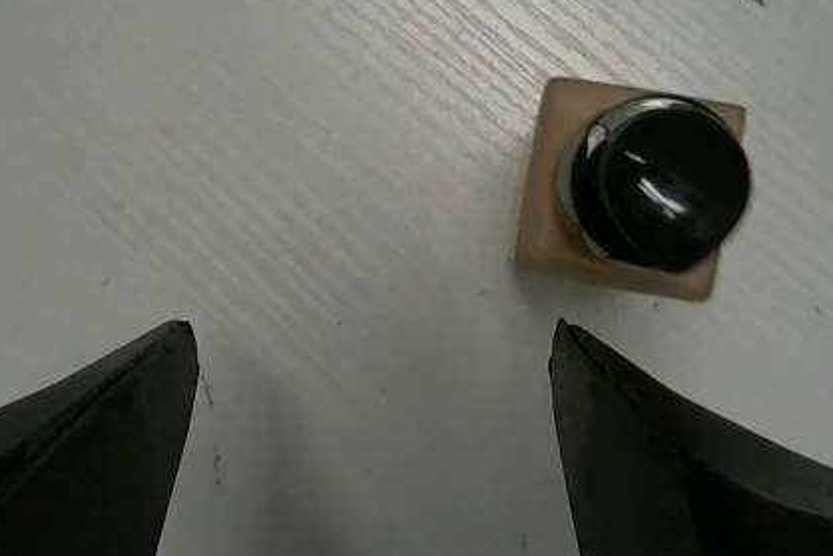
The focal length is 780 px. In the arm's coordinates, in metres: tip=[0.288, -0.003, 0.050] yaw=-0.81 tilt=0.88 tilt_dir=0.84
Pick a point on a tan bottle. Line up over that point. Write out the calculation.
Tan bottle: at (636, 186)
Where the gripper would land: (393, 324)
Gap right in the image: about 0.038 m
Gap up in the image: about 0.026 m
Image right, in the arm's axes = (cos(yaw), sin(yaw)) = (cos(-0.81), sin(-0.81)) = (0.689, -0.724)
Image up, in the arm's axes = (-sin(yaw), cos(yaw)) = (0.724, 0.689)
Move = gap right * image right + gap up * image up = 0.038 * (0.689, -0.724) + 0.026 * (0.724, 0.689) = (0.045, -0.010) m
Goal = tip + move = (0.288, -0.003) + (0.045, -0.010) = (0.333, -0.013) m
Length of the move = sqrt(0.045^2 + (-0.010)^2) = 0.046 m
Lined up before the move (within 0.02 m)? 0.046 >= 0.02, so no
